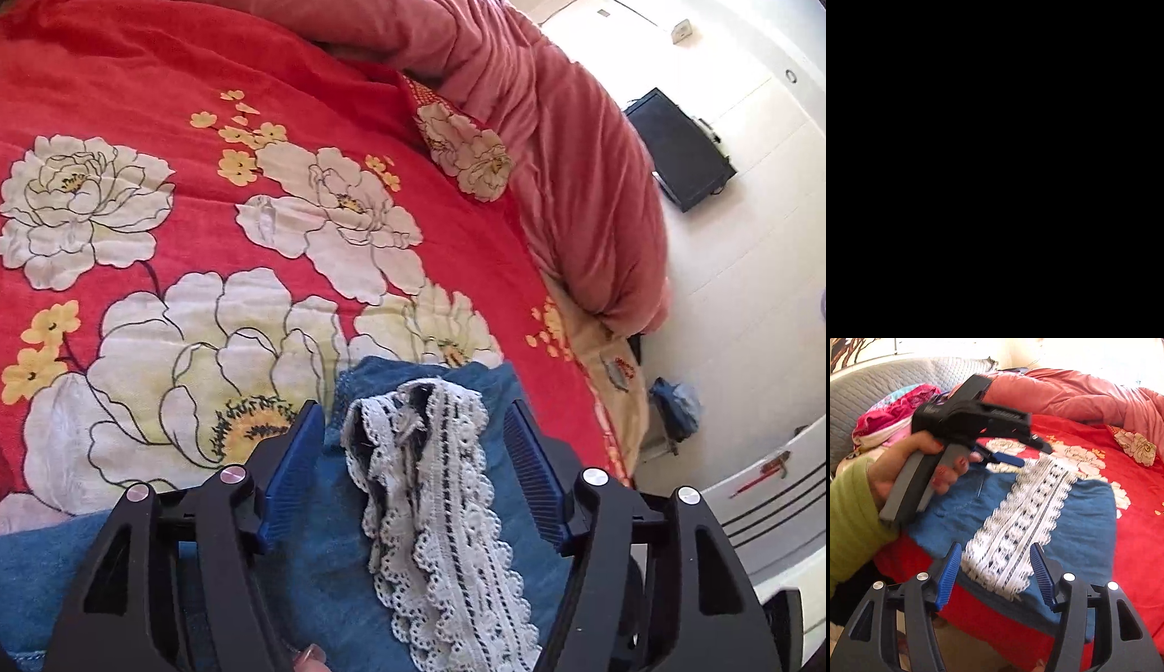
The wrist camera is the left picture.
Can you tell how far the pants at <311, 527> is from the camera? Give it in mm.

around 105 mm

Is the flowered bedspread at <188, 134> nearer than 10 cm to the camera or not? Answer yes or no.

no

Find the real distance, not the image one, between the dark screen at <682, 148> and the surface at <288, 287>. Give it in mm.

around 2346 mm

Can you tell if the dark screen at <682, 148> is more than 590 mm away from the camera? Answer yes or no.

yes

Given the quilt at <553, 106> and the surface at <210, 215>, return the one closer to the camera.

the surface at <210, 215>

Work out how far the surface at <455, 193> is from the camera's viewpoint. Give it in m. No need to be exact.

around 0.41 m

